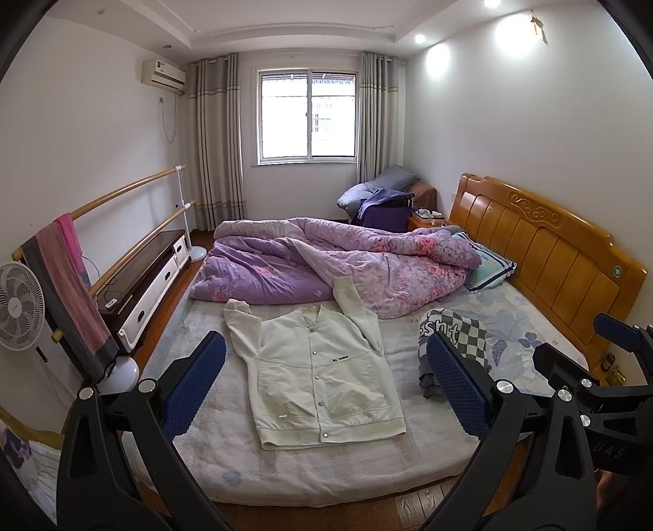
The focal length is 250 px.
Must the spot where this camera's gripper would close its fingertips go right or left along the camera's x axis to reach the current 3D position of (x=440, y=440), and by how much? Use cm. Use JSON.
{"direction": "right", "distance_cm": 33.8}

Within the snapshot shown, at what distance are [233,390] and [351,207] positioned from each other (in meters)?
2.84

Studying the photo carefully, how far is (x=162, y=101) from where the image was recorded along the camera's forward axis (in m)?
2.24

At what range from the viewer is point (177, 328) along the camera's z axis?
3.174ft

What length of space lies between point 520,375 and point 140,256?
3058mm

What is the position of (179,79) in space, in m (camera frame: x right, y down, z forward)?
(-2.133, -2.667, 2.248)

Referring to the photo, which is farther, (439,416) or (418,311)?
(418,311)

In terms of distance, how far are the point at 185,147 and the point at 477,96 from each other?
13.046 feet

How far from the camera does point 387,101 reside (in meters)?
3.28

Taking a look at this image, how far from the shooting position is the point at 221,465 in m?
0.47

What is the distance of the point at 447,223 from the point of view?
2403 mm

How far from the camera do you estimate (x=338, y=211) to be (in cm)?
399.8

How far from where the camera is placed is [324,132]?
11.772 ft

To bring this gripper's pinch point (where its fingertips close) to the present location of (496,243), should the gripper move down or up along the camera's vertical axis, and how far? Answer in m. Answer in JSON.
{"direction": "up", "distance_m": 0.227}

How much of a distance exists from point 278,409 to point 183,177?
367.7 centimetres

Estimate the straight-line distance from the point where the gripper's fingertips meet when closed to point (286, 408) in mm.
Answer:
673

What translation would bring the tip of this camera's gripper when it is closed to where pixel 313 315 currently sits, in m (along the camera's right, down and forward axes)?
(-0.070, 0.187, 0.979)

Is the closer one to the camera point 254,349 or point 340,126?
point 254,349

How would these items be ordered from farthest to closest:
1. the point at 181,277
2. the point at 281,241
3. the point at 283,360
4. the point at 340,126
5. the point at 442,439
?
the point at 340,126 → the point at 181,277 → the point at 281,241 → the point at 283,360 → the point at 442,439

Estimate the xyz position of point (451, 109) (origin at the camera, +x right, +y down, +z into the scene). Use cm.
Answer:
(144.0, -184.6, 219.3)

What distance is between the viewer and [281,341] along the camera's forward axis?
3.089 ft

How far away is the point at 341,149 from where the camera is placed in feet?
12.30

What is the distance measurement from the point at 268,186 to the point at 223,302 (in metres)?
2.94

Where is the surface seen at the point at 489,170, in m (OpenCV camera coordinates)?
(1.507, -0.910, 1.837)

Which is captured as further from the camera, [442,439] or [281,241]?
[281,241]

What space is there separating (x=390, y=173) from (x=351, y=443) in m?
3.56

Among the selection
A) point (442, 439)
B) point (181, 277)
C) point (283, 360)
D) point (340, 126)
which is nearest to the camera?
point (442, 439)
